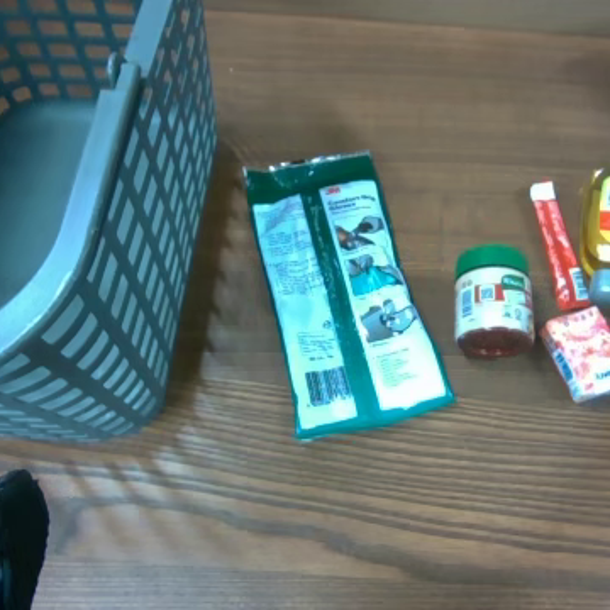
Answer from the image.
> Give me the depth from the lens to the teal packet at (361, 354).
Looks like 487 millimeters.
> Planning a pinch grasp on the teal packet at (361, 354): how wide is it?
My estimate is 125 millimeters.
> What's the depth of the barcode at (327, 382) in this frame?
The camera is 475 millimeters from the barcode at (327, 382).
